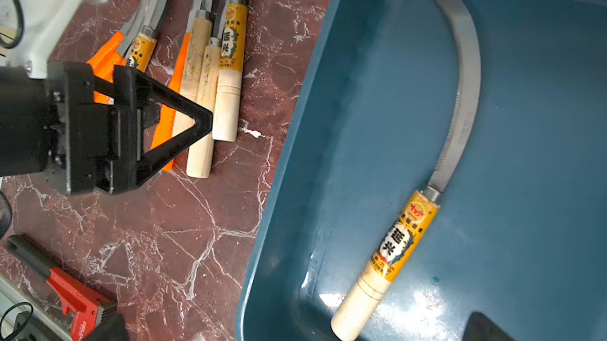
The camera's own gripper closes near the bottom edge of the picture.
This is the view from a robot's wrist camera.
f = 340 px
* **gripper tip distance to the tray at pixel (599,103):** 10.1 inches
